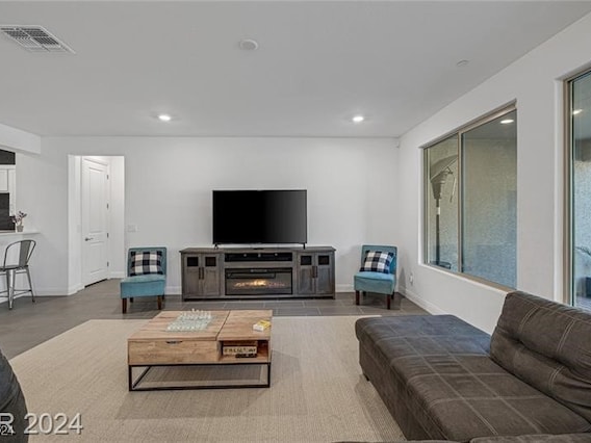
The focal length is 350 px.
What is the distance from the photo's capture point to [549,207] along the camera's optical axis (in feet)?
8.94

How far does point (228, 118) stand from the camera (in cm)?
472

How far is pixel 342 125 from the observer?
517cm

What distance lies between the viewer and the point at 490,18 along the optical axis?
2.38 metres

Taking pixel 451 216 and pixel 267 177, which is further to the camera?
pixel 267 177

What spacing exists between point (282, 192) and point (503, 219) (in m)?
3.22

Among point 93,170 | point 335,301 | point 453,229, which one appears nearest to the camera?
point 453,229

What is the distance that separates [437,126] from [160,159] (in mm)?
4336

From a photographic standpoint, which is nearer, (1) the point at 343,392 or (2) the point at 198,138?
(1) the point at 343,392

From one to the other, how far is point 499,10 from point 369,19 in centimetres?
84

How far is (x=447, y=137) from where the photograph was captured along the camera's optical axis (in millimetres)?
4539

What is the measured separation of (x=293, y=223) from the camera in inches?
226

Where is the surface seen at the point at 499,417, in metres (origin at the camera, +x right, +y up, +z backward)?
(0.86, -0.83, -1.48)

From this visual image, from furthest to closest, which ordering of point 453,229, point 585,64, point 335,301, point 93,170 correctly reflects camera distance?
point 93,170 → point 335,301 → point 453,229 → point 585,64

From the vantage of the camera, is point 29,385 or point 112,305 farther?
point 112,305

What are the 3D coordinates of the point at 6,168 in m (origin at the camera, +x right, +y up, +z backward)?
(-5.55, 1.01, -6.59)

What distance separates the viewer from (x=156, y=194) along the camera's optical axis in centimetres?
586

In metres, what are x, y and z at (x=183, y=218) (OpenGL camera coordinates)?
(-1.91, 0.04, -5.89)

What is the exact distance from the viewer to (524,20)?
7.94ft

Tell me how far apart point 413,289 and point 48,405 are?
4.70 m

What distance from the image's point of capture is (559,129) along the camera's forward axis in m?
2.66

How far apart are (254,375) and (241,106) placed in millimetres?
3027

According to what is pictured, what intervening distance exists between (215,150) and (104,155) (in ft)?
6.11
